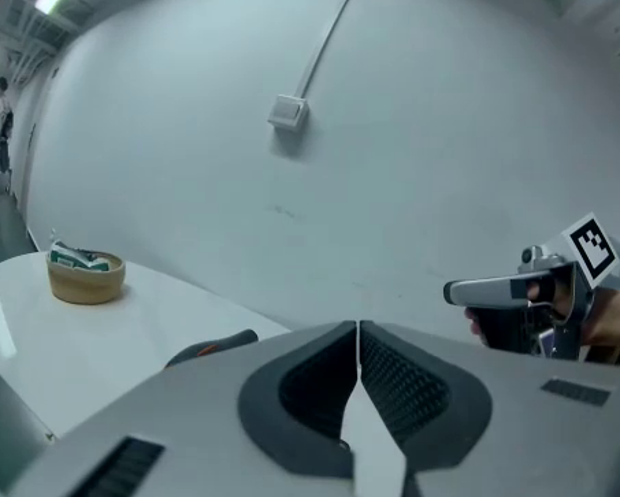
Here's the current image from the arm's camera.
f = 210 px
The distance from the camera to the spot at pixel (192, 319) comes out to 51.1 centimeters.
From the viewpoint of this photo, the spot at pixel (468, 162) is 43.8 centimeters away.
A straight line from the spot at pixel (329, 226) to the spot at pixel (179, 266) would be 53.0 centimeters long.
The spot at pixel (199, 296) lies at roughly 61.8 centimeters from the camera.
